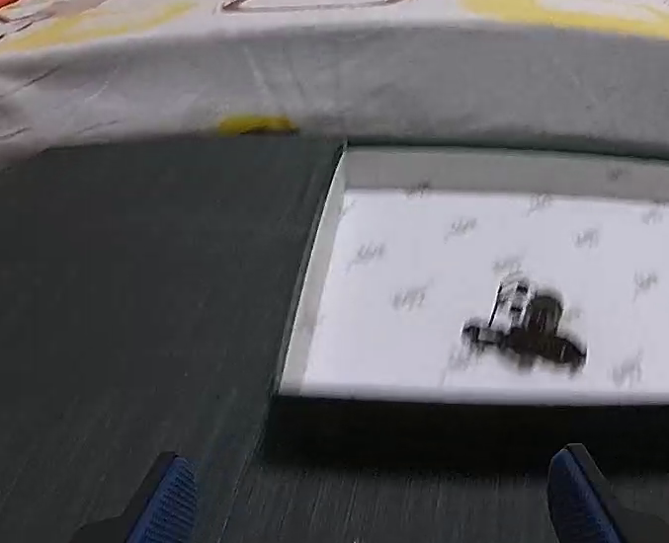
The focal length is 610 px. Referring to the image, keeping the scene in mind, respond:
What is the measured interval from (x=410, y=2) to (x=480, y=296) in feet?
1.40

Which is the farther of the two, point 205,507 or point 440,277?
point 440,277

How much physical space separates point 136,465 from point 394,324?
0.13 metres

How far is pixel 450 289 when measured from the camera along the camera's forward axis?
0.30m

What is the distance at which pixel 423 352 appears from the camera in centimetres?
26.3

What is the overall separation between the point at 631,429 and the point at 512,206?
19.4 centimetres

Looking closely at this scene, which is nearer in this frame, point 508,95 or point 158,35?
point 508,95

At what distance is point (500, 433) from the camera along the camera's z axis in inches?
7.94

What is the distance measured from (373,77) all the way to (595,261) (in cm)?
29.4

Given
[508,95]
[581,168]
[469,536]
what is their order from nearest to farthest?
[469,536] < [581,168] < [508,95]

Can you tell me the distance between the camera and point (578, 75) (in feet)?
1.62

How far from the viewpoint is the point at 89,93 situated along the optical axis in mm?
574

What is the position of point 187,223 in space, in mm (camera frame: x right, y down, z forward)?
(-96, -32, 388)

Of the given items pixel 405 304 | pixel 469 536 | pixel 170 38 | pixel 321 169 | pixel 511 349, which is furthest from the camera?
pixel 170 38

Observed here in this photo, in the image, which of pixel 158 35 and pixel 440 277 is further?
pixel 158 35

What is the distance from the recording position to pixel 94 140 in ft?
1.90

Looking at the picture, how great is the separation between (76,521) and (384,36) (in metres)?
0.46

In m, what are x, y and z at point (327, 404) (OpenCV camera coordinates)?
(-0.003, 0.045, 0.203)

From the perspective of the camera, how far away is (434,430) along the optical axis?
8.10 inches

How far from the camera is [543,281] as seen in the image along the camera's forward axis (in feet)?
0.98

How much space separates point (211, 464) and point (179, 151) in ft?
1.12

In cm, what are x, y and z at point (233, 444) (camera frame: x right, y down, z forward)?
(-4.0, 6.8, 23.1)

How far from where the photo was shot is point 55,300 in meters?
0.32
